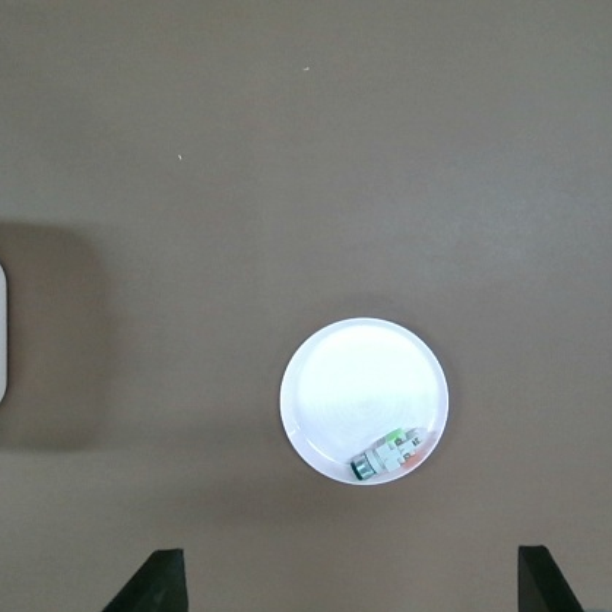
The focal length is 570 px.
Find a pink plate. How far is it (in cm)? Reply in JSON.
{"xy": [342, 380], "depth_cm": 63.3}
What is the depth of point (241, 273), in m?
0.63
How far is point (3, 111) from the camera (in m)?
0.61
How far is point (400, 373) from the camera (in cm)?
63.2
